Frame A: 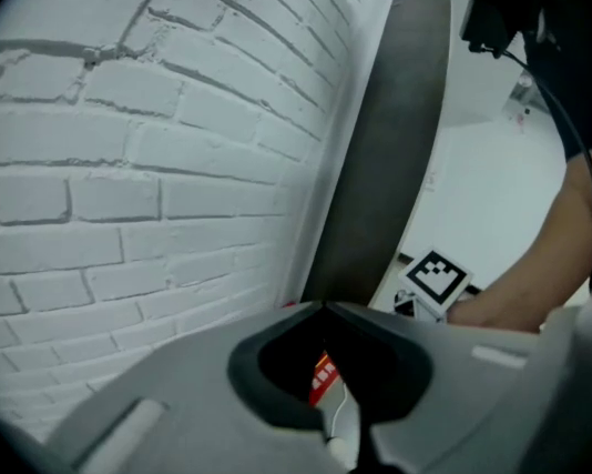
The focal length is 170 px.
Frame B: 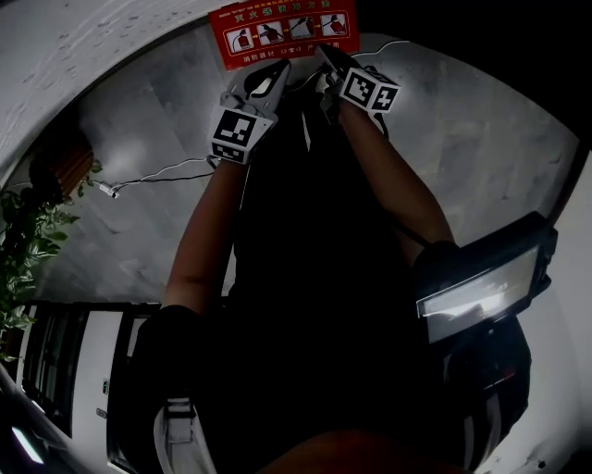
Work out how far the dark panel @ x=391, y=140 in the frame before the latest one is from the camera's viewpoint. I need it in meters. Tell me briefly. About 0.316 m.
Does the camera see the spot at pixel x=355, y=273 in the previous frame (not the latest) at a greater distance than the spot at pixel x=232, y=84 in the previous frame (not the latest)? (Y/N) Y
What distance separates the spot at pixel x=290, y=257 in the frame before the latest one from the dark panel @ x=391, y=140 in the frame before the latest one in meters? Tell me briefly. About 0.399 m apart.
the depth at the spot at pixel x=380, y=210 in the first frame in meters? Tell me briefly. 0.356 m.
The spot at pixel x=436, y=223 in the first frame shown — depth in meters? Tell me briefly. Depth: 2.313 m.
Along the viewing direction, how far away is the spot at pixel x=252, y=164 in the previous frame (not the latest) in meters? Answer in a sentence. It's about 0.265 m away.
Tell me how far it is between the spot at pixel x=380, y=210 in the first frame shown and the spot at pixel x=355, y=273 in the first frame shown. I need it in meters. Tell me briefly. Somewhere around 0.174 m.
